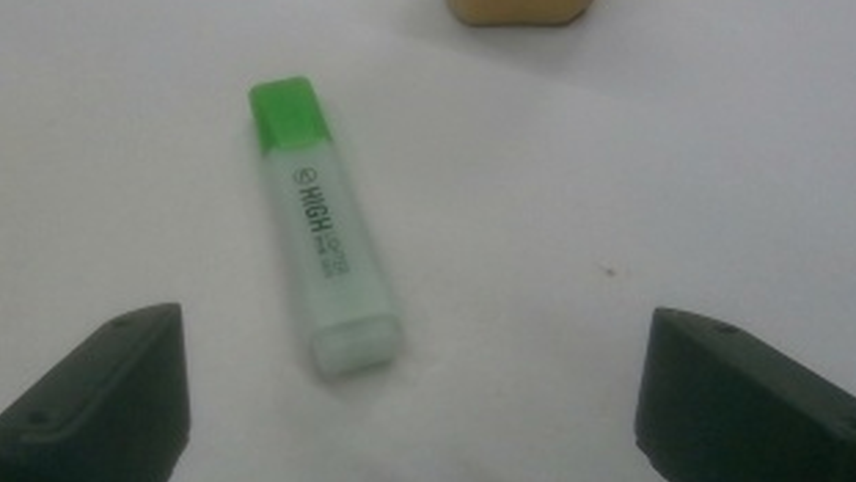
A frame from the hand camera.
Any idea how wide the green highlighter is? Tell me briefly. Just about 1.0 inches.
